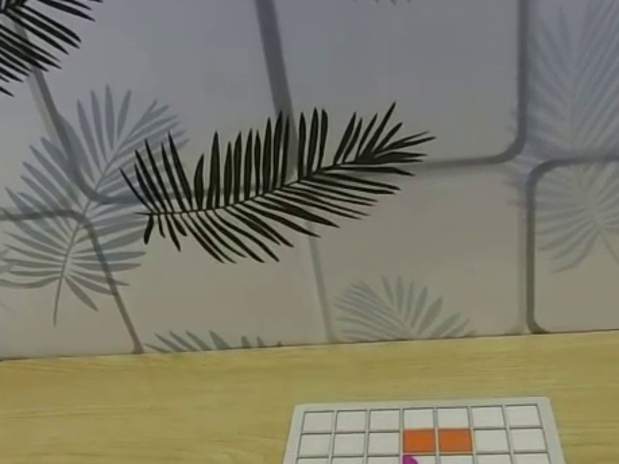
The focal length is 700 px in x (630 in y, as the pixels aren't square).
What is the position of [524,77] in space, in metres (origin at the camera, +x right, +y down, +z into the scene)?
(0.169, -0.133, 0.565)

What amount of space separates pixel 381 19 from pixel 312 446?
37.6 cm

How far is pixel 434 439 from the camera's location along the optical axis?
1.805 feet

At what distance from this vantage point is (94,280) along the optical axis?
2.261 ft

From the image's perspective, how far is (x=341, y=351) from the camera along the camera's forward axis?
27.20 inches

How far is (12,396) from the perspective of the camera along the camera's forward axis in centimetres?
69.3

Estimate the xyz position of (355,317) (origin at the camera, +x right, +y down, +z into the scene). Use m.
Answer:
(0.046, 0.093, 0.681)

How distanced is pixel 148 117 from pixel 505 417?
0.407 meters

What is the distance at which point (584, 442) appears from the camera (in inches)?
20.59

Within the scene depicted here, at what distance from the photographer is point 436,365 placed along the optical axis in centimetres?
63.9

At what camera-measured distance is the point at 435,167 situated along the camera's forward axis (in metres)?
0.607

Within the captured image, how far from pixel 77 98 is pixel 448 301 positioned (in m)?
0.383

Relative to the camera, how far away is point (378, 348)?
0.684 metres

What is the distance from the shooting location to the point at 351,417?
58.7 cm

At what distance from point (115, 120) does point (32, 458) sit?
33.6 centimetres

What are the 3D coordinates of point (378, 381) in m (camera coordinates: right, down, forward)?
(0.064, 0.153, 0.631)
